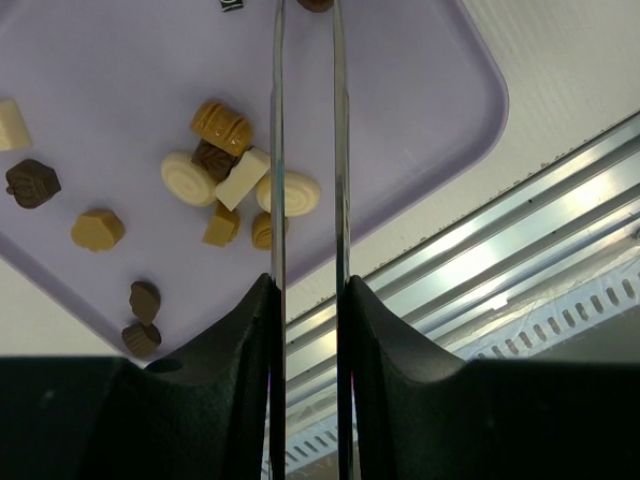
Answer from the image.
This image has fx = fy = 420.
Prompt: How far do I need to slide sideways to line up with the dark brown oval chocolate at (145, 299)?
A: left: 0.11 m
B: right: 0.11 m
Response: A

Prompt: What's the approach-axis offset to the dark brown oval chocolate at (145, 299) from the fingertips?
A: 0.04 m
B: 0.10 m
C: 0.07 m
D: 0.16 m
Response: C

Prompt: Is the cream cube at (0, 126) positioned to the left or right of the gripper in this frame?
A: right
B: left
Response: B

Prompt: Determine if the end effector, advanced 0.2 m along its pointing direction, would still be short of the cream cube at (0, 126).
A: Yes
B: No
Response: B

